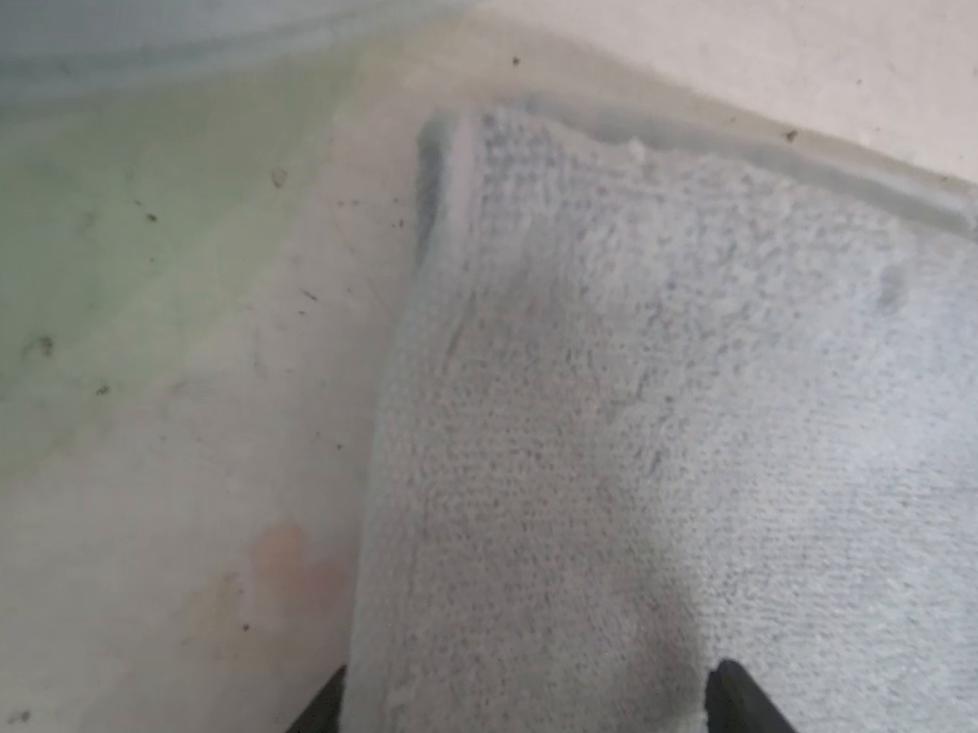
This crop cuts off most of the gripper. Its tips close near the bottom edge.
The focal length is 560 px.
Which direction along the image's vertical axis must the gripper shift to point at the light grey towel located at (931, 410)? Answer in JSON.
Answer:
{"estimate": "up"}
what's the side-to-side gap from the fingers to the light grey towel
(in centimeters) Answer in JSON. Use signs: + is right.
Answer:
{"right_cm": 7.6}
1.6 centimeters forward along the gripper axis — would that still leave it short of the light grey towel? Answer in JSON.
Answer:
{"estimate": true}
